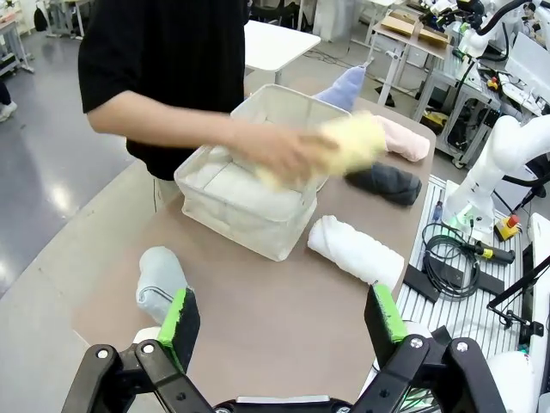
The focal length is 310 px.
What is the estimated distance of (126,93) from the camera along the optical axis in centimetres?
49.3

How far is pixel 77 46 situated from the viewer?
129.50 inches

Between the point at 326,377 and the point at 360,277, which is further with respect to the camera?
the point at 360,277

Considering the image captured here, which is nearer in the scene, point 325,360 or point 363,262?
point 325,360

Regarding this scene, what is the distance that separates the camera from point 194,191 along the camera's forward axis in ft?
2.086

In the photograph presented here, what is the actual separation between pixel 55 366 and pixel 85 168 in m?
1.400

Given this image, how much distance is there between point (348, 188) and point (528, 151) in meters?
0.561

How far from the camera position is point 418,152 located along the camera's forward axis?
0.889 m

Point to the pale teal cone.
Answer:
(159, 280)

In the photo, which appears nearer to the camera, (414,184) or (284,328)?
(284,328)

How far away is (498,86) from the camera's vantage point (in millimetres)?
1795

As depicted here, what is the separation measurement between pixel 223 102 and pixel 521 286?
934 millimetres

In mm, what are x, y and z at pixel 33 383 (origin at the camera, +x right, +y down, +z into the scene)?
(-1222, 887, 1059)

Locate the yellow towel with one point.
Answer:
[355, 145]

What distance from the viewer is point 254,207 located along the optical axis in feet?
2.485

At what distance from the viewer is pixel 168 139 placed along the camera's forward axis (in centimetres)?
51.3

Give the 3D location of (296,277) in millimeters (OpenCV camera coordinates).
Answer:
(49, 146, 659)

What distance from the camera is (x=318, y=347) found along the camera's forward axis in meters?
0.570

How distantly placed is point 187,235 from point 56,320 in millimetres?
1251

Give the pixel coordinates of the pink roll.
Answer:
[406,142]

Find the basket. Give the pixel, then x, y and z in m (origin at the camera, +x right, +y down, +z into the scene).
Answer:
(249,219), at (-0.046, 0.020, 0.605)
